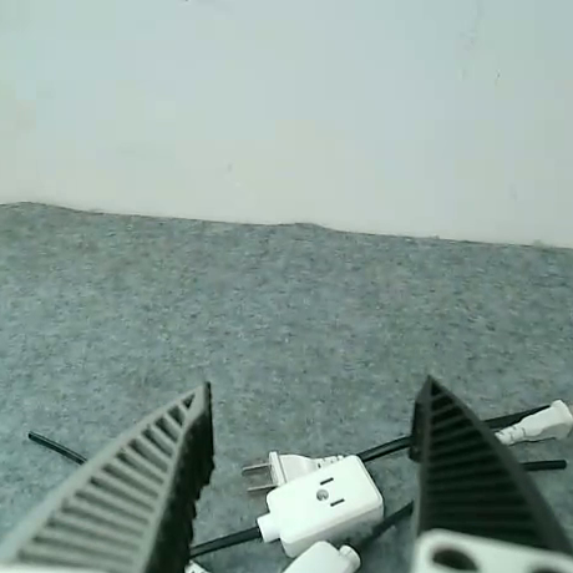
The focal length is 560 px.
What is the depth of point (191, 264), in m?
0.445
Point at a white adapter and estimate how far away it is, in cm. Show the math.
Position in the image: (326, 503)
Endpoints: (261, 533), (374, 484)
Size in the image = √((374 − 261)² + (533 − 484)²) = 123 px
Real size ≈ 5.6 cm
Depth = focal length × real size / size in the image = 560 × 5.6 / 123 = 25.5 cm
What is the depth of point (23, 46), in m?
0.437
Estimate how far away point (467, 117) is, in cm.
40.1
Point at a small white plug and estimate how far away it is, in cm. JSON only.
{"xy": [553, 422], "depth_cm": 29.0}
